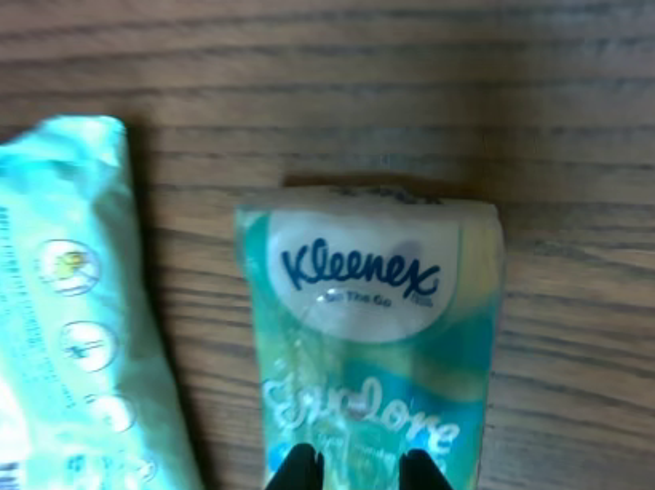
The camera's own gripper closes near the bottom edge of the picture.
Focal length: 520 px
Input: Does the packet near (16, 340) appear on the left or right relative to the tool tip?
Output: left
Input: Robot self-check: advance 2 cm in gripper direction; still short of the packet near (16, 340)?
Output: Yes.
